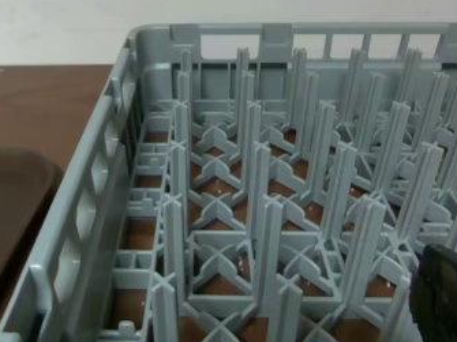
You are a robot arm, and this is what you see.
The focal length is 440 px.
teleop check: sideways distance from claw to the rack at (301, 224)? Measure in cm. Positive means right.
8.4
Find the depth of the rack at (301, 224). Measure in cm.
33.0
